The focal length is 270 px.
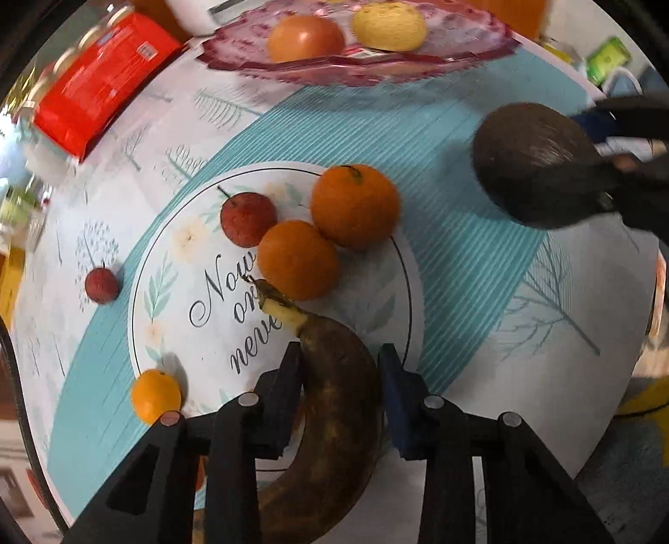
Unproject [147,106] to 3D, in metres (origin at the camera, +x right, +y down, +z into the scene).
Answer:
(-0.272, -0.246, 0.257)

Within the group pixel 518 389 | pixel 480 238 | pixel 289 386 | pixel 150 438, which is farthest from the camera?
pixel 480 238

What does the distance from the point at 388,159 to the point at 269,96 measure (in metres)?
0.14

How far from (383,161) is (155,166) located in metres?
0.21

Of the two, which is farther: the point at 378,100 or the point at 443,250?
the point at 378,100

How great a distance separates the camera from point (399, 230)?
0.472ft

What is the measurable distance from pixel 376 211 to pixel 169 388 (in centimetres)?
14.6

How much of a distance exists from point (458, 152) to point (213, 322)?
0.634 ft

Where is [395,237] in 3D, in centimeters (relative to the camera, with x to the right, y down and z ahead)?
(3.3, -1.9, 14.3)

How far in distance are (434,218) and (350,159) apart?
6.7 centimetres

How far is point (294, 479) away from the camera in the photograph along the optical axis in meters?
0.08

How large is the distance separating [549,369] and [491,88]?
0.24 meters

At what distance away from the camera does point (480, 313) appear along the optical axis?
0.406 feet

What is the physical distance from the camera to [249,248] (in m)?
0.15

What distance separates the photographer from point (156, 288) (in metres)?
0.16

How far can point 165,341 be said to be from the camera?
0.473 feet

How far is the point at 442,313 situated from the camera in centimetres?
12.7

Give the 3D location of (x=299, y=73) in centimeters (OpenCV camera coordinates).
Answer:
(-1.9, -10.9, 11.4)

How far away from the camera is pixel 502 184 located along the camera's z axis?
76 millimetres

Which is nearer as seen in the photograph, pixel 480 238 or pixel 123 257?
pixel 480 238

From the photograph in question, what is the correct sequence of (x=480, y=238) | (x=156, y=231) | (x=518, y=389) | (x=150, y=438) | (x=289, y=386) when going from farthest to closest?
1. (x=156, y=231)
2. (x=480, y=238)
3. (x=518, y=389)
4. (x=289, y=386)
5. (x=150, y=438)

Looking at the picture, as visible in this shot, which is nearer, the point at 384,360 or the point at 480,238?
the point at 384,360

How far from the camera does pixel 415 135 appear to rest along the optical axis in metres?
0.16
